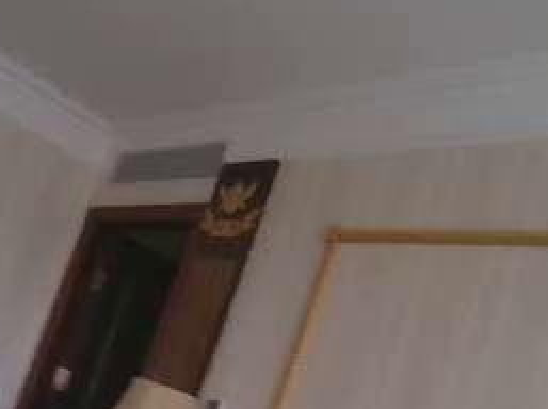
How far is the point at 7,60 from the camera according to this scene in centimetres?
367.7

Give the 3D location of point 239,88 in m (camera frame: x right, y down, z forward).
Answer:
(-0.140, -0.436, 3.335)

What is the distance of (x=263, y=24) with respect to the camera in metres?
2.864

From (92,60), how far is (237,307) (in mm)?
1234

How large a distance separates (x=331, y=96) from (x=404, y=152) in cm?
41.9

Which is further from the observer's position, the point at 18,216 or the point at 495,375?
the point at 18,216

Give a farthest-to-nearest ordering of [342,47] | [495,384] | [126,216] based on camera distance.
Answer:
[126,216]
[342,47]
[495,384]

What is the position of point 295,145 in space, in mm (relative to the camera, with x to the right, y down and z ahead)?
(69, -206, 3188)

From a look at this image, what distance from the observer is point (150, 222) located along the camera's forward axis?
3.611m

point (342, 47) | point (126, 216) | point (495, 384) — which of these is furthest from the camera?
point (126, 216)

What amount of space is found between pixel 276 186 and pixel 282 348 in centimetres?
66.6

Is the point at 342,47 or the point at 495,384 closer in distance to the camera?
the point at 495,384

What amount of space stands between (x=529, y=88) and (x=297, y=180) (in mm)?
841

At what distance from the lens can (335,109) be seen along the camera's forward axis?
3.116 meters

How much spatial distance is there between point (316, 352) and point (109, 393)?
143.8 cm

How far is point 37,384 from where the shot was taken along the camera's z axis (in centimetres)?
364.7

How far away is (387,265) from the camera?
265.2cm

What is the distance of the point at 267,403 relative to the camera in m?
2.690

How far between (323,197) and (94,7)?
105.5 cm

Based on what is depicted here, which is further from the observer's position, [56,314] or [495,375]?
[56,314]

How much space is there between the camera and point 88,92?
380.2cm

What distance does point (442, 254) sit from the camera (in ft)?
8.329

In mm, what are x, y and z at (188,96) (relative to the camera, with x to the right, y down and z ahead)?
(-355, -434, 3527)
